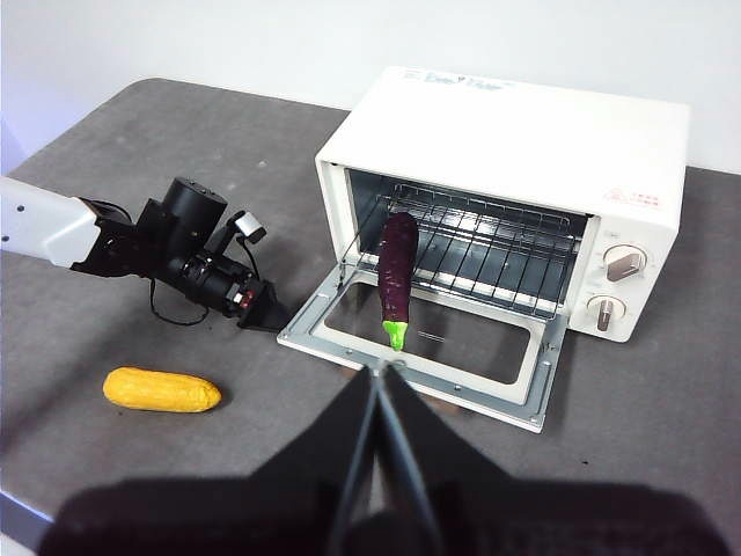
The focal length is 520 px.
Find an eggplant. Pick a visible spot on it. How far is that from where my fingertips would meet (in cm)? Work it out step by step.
Where the fingertips would meet: at (379, 377), depth ≈ 13.4 cm
Eggplant: at (400, 238), depth ≈ 61.5 cm
Ahead = object depth - fingertip depth = 61.5 - 13.4 = 48.1 cm
Right of the fingertips ≈ 2.4 cm
Down from the fingertips ≈ -7.1 cm
Distance = sqrt(ahead^2 + right^2 + down^2) = sqrt(48.1^2 + 2.4^2 + (-7.1)^2) = 48.7 cm
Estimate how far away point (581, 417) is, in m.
0.552
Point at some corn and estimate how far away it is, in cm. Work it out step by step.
Position in the image: (130, 387)
Opposite edges: (103, 385), (220, 396)
Size in the image = sqrt((220 - 103)^2 + (396 - 385)^2) = 118 px
Real size ≈ 12.7 cm
Distance = focal length * real size / size in the image = 520 * 12.7 / 118 = 56.0 cm
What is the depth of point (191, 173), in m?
0.884
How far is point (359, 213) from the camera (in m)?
0.633
